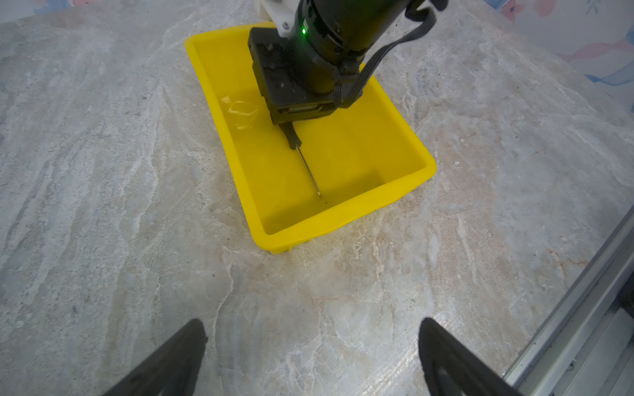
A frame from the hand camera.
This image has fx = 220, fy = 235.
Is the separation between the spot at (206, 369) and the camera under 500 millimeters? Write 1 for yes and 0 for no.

1

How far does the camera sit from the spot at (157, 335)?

That's 199 millimeters.

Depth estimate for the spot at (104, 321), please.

Depth: 200 millimeters.

